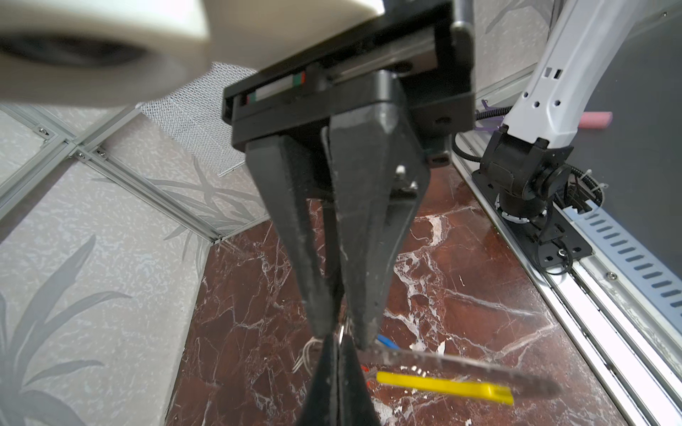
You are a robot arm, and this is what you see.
How far does the camera sit from the surface at [458, 117], in centimeters?
8.7 centimetres
Would you say the surface at [378, 160] is behind the surface at [263, 81], depth-wise, from the camera's view? (Y/N)
N
Note to self: check how much farther the surface at [137, 215] is from the camera than the surface at [454, 179]. (in centimeters)
12.9 centimetres
How much extra depth does the surface at [231, 241] have over the surface at [574, 174], in centimeters?
32.1 centimetres
Measure the surface at [458, 117] to the surface at [263, 81], straight line. (in centimeters)
7.5 centimetres
